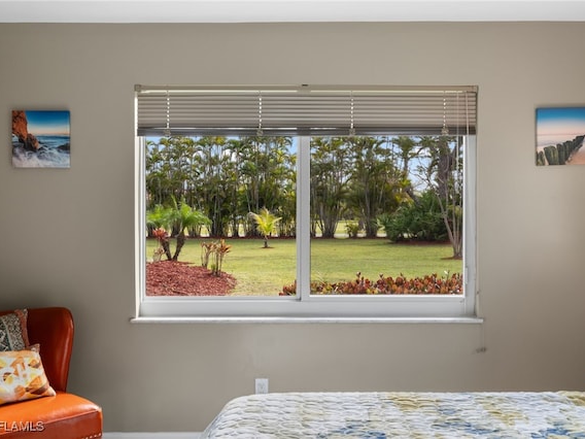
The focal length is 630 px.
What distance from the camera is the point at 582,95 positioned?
3.36 m

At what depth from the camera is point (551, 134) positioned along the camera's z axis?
3.35m

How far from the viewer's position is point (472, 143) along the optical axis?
11.3ft

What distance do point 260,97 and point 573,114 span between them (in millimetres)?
1693

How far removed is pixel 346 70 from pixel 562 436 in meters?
2.20

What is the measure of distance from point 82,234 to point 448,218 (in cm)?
203

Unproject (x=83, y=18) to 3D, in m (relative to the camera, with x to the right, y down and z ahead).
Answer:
(-1.10, -1.07, 3.33)

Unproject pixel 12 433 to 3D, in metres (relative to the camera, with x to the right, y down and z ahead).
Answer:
(-1.15, 0.88, 2.59)

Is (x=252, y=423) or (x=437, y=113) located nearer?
(x=252, y=423)

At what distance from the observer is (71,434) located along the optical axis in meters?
2.75

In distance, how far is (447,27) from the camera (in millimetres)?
3373

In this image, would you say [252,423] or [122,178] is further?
[122,178]

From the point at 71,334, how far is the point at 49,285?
15.1 inches

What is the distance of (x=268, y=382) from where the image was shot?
3405 millimetres

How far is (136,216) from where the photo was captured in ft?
11.3

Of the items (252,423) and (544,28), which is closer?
(252,423)

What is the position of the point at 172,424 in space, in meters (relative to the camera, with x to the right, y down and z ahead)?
(-0.65, 1.11, 3.42)

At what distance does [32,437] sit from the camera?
2.64 meters

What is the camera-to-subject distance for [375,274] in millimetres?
3563

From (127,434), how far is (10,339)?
2.73ft

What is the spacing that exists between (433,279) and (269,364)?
1.04m
